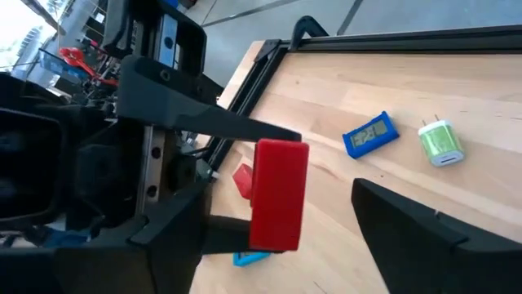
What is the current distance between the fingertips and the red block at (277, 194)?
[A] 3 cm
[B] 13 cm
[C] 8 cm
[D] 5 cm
[A] 3 cm
